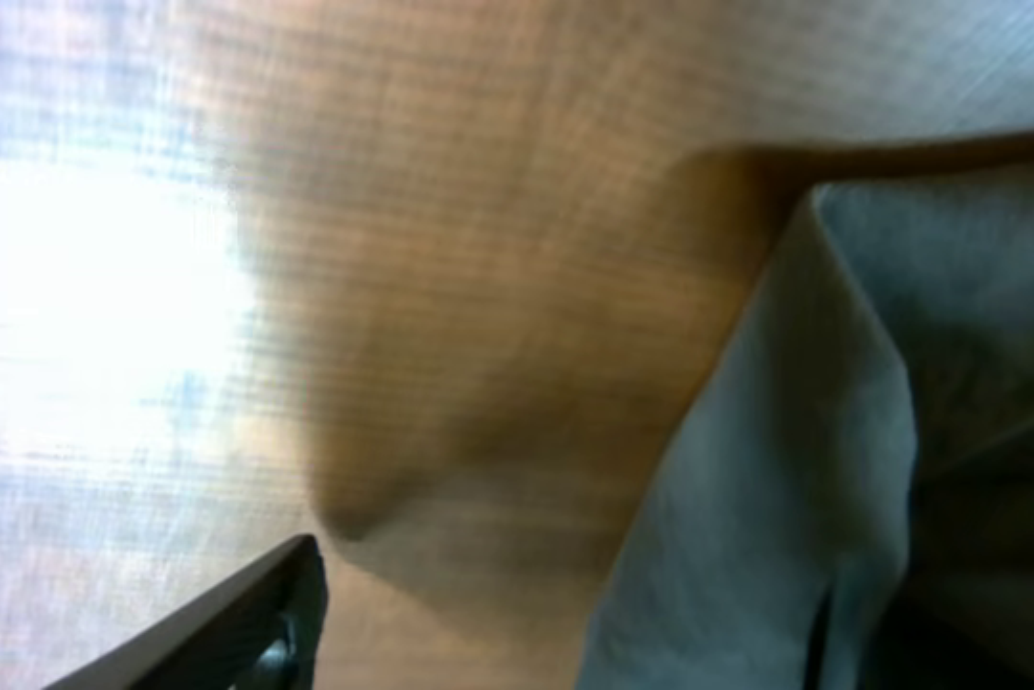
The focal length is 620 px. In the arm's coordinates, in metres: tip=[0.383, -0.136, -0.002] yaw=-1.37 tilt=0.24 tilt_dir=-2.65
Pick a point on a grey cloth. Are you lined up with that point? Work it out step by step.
Grey cloth: at (935, 395)
Going straight down, the gripper lands at: (550, 514)
Offset right in the image ≈ 0.053 m
Offset up in the image ≈ 0.028 m
Image right, in the arm's axes = (cos(yaw), sin(yaw)) = (cos(-1.37), sin(-1.37)) = (0.199, -0.980)
Image up, in the arm's axes = (-sin(yaw), cos(yaw)) = (0.980, 0.199)
Move = offset right × image right + offset up × image up = 0.053 × (0.199, -0.980) + 0.028 × (0.980, 0.199) = (0.038, -0.046) m
Target = tip + move = (0.383, -0.136) + (0.038, -0.046) = (0.421, -0.182) m
Length of the move = √(0.038² + (-0.046)²) = 0.060 m
Lined up (within 0.02 m)? 0.060 ≥ 0.02, so no
